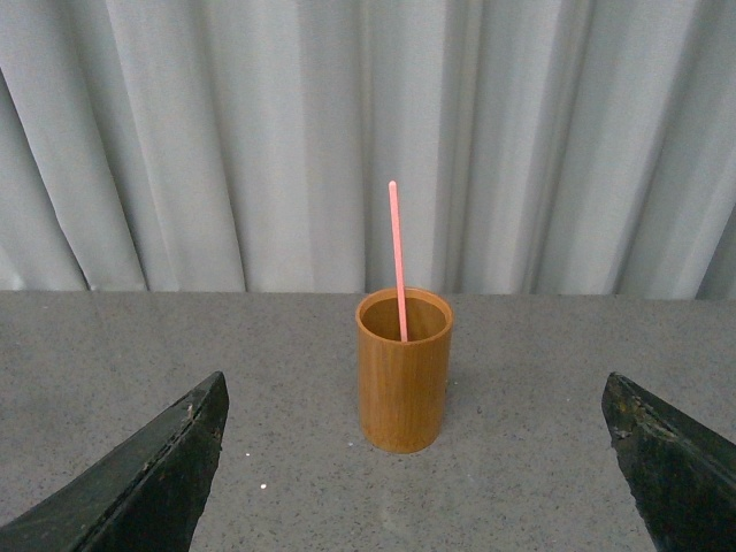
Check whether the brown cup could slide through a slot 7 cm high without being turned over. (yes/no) no
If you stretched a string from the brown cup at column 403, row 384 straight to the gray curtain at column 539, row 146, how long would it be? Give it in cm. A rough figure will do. approximately 35 cm
